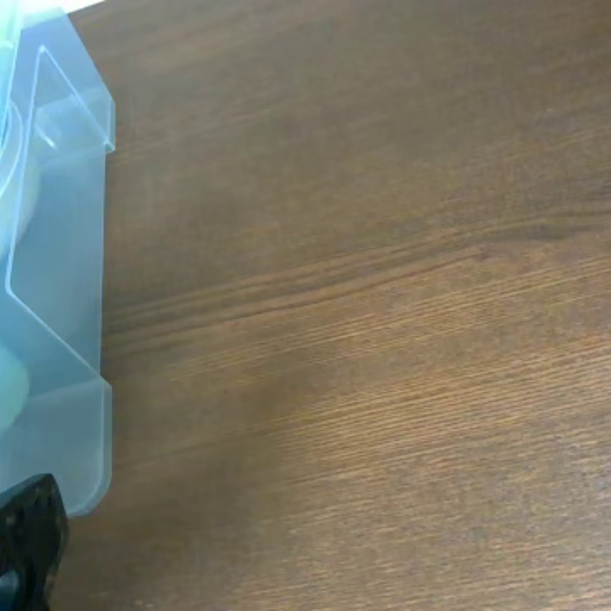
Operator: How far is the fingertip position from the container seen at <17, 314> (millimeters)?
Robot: 223 mm
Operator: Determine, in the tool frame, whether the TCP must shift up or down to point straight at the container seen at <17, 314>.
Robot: down
